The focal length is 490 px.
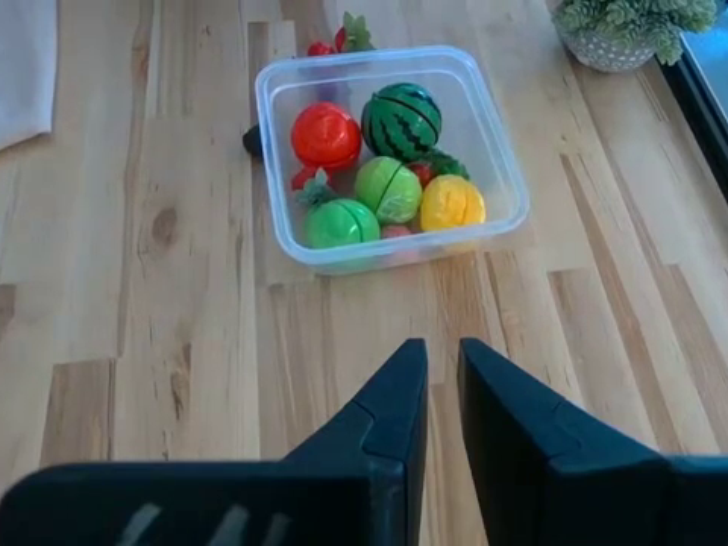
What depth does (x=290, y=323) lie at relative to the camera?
1.222ft

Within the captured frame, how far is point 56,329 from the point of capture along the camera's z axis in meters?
0.367

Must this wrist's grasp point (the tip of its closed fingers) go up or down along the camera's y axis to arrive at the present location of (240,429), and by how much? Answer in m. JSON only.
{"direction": "down", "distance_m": 0.088}

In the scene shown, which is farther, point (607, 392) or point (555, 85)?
point (555, 85)

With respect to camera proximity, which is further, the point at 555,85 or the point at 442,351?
the point at 555,85

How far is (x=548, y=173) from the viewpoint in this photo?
0.444 meters

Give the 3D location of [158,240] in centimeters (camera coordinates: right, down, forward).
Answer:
(-16.3, -2.6, 40.1)

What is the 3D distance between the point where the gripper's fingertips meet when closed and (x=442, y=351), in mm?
264

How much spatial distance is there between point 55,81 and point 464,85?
1.248ft

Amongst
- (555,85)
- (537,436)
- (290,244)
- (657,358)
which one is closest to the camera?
(537,436)

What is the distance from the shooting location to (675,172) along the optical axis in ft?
1.473

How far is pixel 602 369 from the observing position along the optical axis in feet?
1.187

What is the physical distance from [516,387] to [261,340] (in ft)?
1.008

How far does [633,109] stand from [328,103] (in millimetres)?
311

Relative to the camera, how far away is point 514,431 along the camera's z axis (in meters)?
0.066

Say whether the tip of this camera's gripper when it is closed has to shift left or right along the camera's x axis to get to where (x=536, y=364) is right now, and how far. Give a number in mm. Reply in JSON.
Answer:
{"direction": "right", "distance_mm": 113}

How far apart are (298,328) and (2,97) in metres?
0.340

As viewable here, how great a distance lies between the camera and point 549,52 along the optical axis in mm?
517

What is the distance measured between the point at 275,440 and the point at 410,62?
0.309 m

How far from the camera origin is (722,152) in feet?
1.455

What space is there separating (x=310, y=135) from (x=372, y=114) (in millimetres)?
55

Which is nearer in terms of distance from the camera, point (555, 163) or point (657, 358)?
point (657, 358)

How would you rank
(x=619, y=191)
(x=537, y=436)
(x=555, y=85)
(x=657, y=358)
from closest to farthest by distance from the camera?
(x=537, y=436) < (x=657, y=358) < (x=619, y=191) < (x=555, y=85)

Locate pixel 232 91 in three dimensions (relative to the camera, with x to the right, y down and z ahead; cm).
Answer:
(-12.5, -17.3, 47.7)

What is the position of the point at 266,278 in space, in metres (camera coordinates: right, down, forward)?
(-0.076, 0.004, 0.389)

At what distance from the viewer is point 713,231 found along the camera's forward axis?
0.420 metres

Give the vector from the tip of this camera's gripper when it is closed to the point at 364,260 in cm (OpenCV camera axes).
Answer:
(-1.6, -2.8, 24.6)
